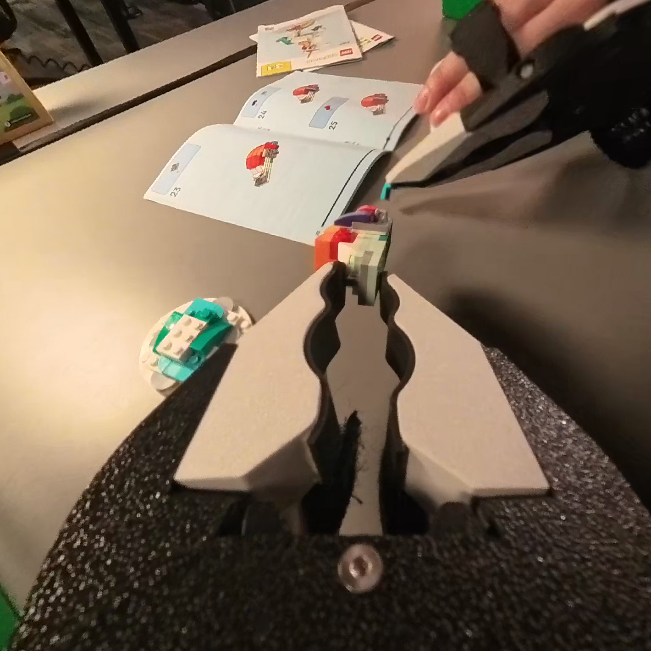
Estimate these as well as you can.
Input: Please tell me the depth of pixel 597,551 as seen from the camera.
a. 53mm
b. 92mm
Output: a
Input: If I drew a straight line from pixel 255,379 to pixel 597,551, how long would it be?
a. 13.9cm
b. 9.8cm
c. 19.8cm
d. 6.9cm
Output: d
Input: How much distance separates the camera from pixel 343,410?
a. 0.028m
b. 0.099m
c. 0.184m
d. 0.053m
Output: c
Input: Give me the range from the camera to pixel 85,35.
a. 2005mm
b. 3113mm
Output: a
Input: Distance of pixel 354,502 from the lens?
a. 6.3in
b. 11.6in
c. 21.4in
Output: a
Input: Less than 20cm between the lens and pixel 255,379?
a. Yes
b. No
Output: a
